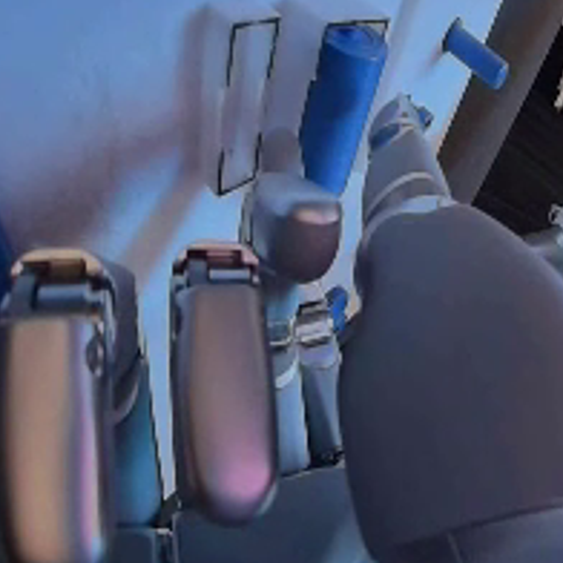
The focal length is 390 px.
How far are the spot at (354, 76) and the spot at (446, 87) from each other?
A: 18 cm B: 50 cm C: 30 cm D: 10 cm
A
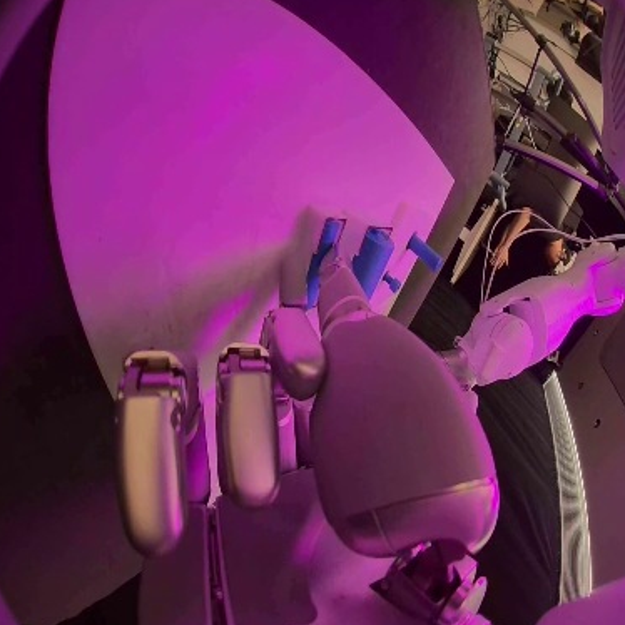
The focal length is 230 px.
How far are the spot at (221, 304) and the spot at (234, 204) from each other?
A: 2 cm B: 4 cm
B
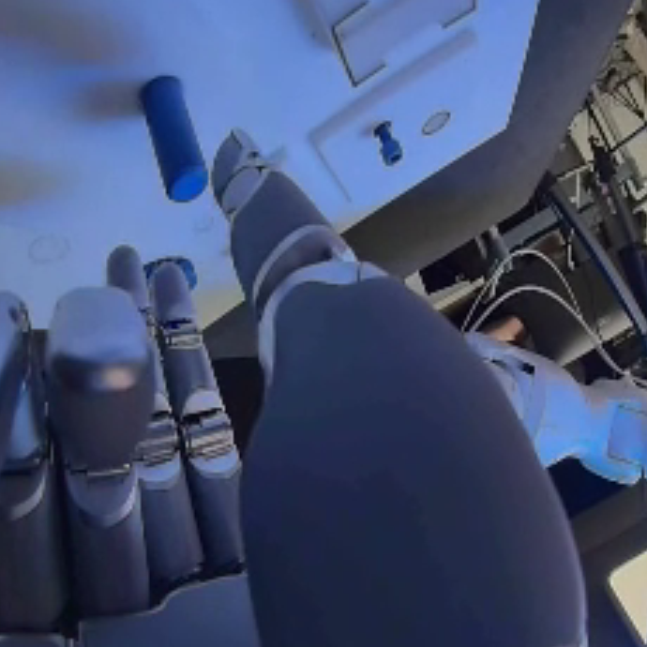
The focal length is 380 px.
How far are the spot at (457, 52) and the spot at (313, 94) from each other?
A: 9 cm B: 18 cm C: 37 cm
A
